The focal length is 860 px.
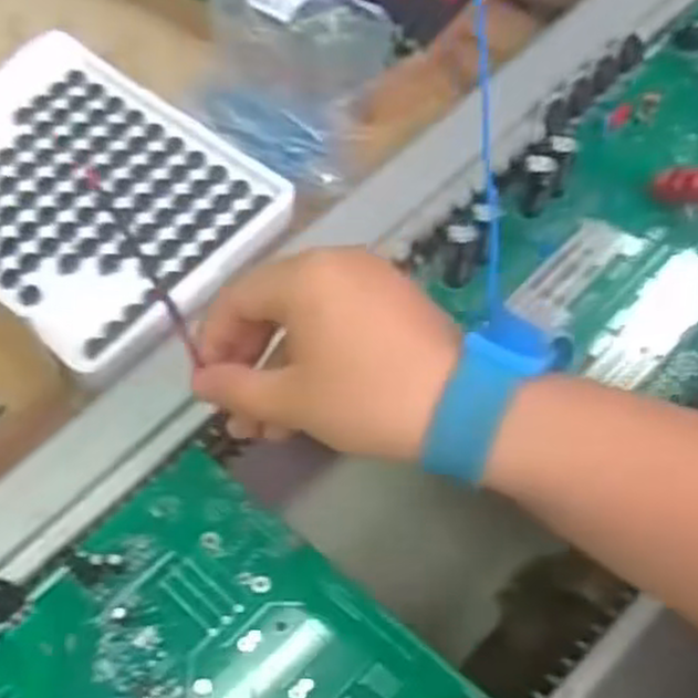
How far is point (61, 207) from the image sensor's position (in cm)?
47.3

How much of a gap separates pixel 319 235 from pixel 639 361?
17.2 centimetres

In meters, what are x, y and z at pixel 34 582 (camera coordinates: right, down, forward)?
(-0.138, 0.102, 0.354)

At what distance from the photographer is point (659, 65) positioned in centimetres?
54.5

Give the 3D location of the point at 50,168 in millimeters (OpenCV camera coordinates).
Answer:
(-169, -100, 486)

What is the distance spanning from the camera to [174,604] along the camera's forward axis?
13.80 inches

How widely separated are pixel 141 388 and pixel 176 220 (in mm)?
113

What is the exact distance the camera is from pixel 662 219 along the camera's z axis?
480mm

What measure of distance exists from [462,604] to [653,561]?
7.74 inches

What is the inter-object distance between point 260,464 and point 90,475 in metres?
0.122

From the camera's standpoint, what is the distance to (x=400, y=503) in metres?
0.479

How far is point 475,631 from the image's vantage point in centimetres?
44.5

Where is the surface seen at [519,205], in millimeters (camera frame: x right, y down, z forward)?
(86, -72, 481)

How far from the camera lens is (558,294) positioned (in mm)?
450

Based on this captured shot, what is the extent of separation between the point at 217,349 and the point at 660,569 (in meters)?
0.168

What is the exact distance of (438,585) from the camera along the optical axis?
0.456 m

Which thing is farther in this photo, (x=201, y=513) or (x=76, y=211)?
(x=76, y=211)

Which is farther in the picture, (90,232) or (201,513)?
(90,232)

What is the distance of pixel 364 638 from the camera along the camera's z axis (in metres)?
0.342

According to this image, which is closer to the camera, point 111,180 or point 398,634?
point 398,634

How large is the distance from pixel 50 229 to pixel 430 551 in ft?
0.887
